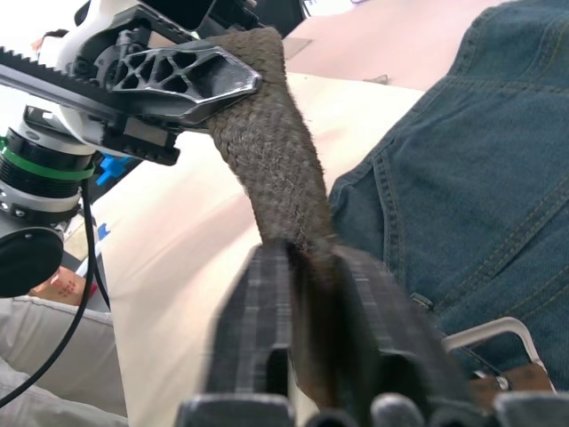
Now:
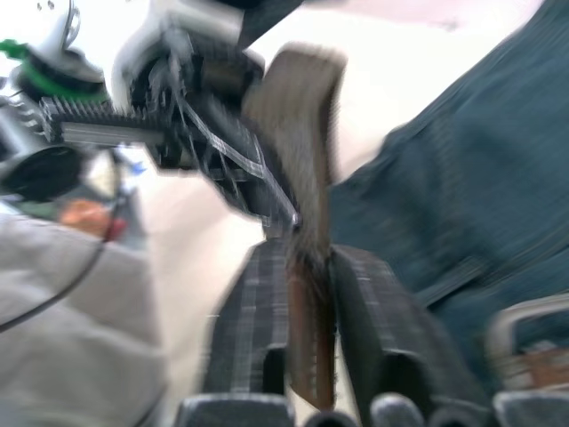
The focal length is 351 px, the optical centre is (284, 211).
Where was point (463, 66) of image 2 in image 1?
[397, 115]
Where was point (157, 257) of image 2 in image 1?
[124, 320]
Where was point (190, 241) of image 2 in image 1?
[157, 301]
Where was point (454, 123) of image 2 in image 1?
[392, 168]
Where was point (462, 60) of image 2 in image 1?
[396, 110]
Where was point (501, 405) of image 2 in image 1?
on the gripper
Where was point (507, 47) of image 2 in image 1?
[431, 97]
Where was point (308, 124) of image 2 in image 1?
moved
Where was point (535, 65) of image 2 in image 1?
[455, 112]
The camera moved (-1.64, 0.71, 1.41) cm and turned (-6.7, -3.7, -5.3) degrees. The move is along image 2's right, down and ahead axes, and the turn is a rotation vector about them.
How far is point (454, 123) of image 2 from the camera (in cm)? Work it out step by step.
Match in image 1: (392, 168)
Lens distortion: small
Without the rotation = (392, 168) rotated by (6.7, 3.7, 5.3) degrees = (425, 136)
Disparity in x = 425 - 454 = -29 px
Pixels from centre = 425 - 284 = 141 px
Depth = (focal length × move right - pixels from centre × move ahead) / disparity = (351 × (-1.64) - 141 × 1.41) / (-29) = (-575.64 - 198.81) / (-29) = -774.45 / (-29) = 26.7 cm
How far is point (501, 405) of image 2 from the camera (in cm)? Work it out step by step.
Match in image 1: it moves with the camera, so can't triangulate
Estimated depth ≈ 4.9 cm
